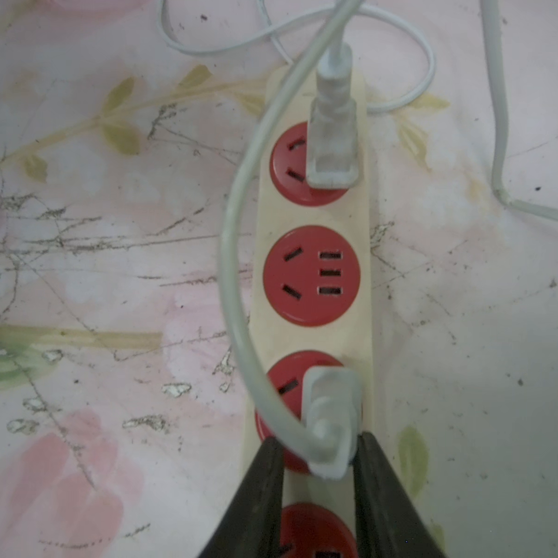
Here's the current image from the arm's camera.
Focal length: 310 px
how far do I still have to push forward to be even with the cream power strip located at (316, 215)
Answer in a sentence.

Counting only the direction the gripper points, the cream power strip located at (316, 215) is ahead of the jaw tips by 6.0 cm.

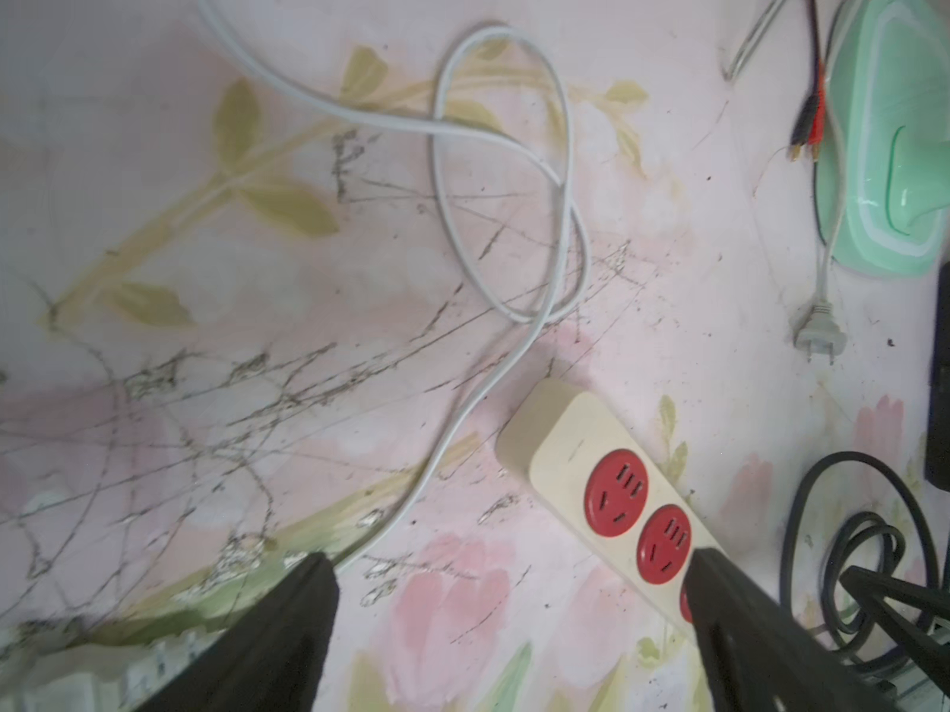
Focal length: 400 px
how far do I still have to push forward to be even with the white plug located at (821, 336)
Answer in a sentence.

Counting only the direction the gripper points, the white plug located at (821, 336) is ahead of the jaw tips by 19.3 cm.

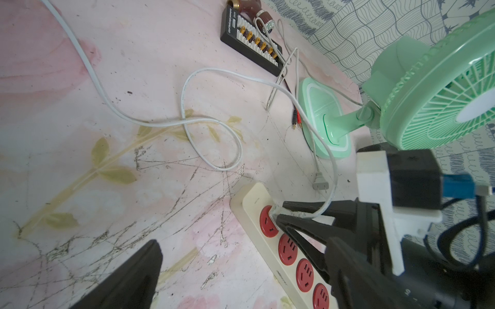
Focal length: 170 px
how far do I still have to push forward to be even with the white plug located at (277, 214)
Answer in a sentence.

Counting only the direction the gripper points, the white plug located at (277, 214) is ahead of the jaw tips by 9.5 cm.

